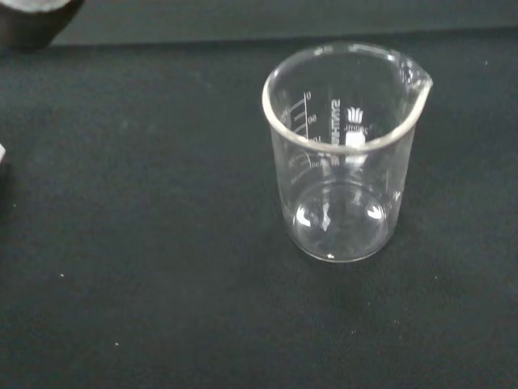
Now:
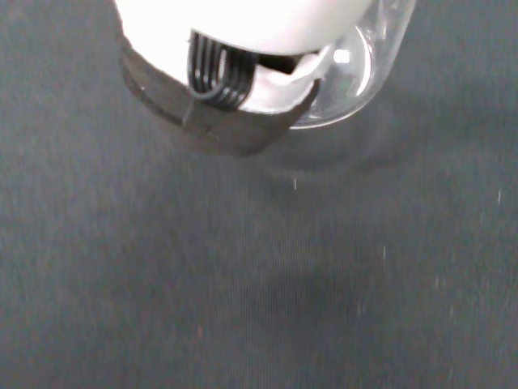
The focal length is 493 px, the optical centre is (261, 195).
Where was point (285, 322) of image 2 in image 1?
[313, 337]
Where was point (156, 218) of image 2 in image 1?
[244, 273]
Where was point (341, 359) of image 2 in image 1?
[341, 359]
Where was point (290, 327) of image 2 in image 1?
[315, 340]
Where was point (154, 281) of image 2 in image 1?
[244, 309]
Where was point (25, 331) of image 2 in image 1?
[177, 331]
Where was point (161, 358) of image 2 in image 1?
[248, 351]
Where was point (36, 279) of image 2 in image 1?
[180, 303]
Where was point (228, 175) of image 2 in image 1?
[285, 250]
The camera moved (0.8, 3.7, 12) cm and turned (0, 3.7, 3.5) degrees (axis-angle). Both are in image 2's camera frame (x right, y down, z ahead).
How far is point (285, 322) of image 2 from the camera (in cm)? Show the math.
Match in image 1: (313, 337)
Lens distortion: small
Corrected for the turn = (313, 337) rotated by (0, -3.7, -3.5) degrees = (290, 334)
Shift in y = 334 - 322 = 12 px
Pixels from centre = 334 - 195 = 139 px
Depth = (focal length * move down - pixels from centre * move ahead) / shift = (493 * 3.7 - 139 * 12) / 12 = (1824.1 - 1668) / 12 = 156.1 / 12 = 13.0 cm
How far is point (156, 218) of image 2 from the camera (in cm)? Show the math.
Match in image 1: (244, 273)
Lens distortion: small
Corrected for the turn = (244, 273) rotated by (0, -3.7, -3.5) degrees = (217, 275)
Shift in x = 217 - 156 = 61 px
Pixels from centre = 217 - 261 = -44 px
Depth = (focal length * move right - pixels from centre * move ahead) / shift = (493 * 0.8 - (-44) * 12) / 61 = (394.4 - (-528)) / 61 = 922.4 / 61 = 15.1 cm
